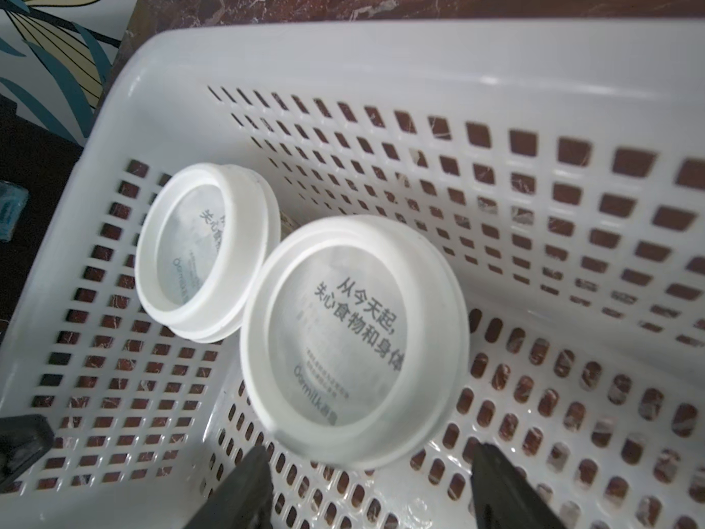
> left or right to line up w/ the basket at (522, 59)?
Right
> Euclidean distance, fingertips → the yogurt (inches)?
1.3 inches
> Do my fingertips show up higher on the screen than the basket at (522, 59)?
No
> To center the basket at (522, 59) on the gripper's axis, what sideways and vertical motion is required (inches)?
1.2 inches right and 3.6 inches up
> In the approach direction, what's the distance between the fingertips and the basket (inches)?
0.6 inches
